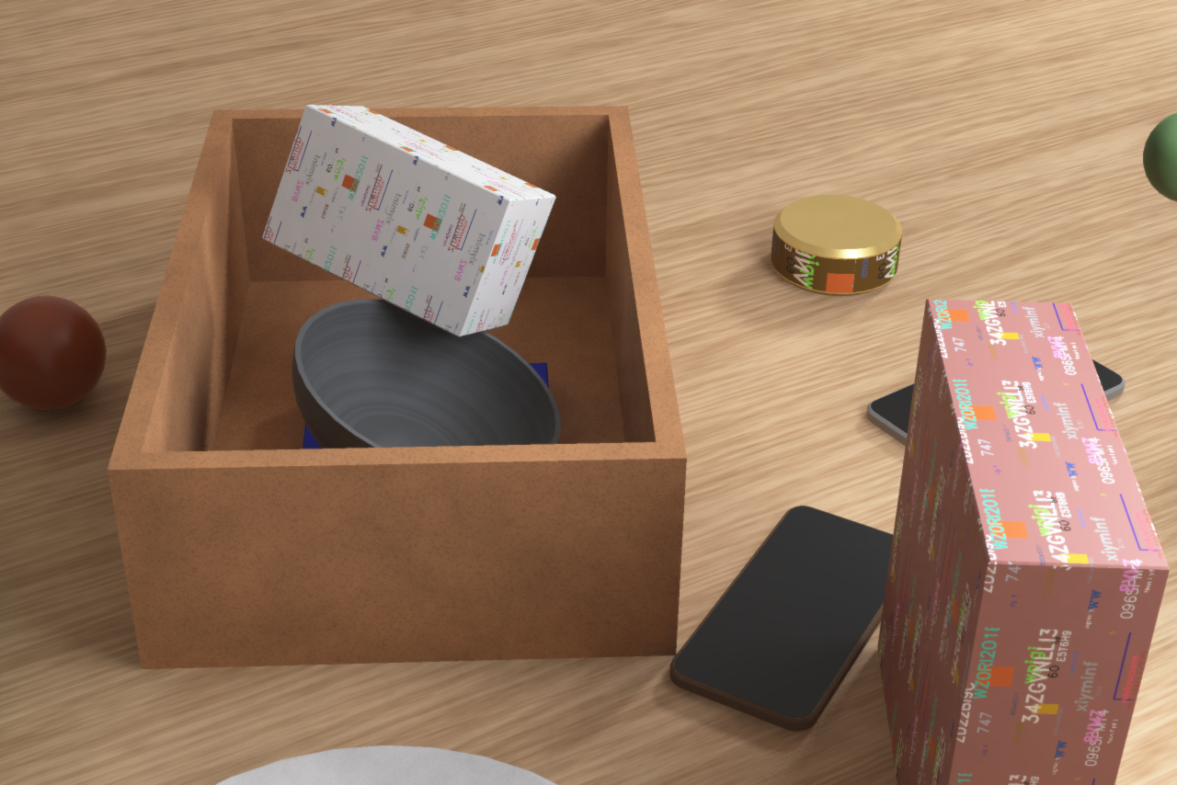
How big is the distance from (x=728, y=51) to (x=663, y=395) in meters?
0.720

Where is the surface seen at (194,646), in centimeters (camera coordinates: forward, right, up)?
(84.3, -19.0, -12.2)

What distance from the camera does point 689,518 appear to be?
0.953 meters

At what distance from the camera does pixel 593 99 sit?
140.5 cm

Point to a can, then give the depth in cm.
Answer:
(836,244), 113.8 cm

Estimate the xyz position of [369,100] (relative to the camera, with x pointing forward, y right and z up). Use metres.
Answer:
(1.398, -0.175, 0.233)

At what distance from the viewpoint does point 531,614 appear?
84.3cm

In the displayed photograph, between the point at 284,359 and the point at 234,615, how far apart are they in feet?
0.895

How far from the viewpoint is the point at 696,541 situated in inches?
36.88

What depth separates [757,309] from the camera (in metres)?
1.138

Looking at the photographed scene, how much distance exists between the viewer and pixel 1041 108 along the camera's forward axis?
1.401 meters

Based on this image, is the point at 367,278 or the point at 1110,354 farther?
the point at 1110,354

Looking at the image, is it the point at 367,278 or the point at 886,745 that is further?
the point at 367,278

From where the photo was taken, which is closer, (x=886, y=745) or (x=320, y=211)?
(x=886, y=745)

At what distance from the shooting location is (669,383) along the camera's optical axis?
0.846 m

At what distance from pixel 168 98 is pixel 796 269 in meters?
0.553

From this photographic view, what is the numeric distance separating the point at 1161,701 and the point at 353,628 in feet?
1.277

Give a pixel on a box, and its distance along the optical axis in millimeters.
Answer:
[1014,559], 609 millimeters

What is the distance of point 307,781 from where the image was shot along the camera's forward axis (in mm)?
770
